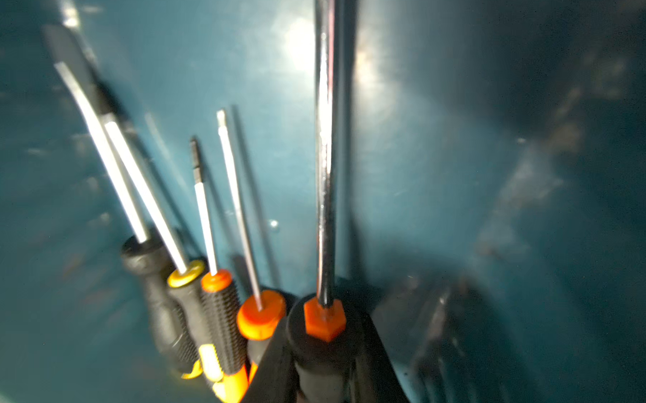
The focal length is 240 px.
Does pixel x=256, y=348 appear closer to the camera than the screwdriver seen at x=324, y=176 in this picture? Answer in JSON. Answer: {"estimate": false}
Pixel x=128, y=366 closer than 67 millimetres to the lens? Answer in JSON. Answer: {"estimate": false}
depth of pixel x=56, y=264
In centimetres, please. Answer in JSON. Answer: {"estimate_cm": 9.3}
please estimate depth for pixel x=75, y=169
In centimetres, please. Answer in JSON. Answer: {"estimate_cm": 8.9}
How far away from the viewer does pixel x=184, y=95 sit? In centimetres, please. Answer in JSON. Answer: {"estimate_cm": 7.6}
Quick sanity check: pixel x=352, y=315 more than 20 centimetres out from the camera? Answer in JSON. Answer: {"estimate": false}
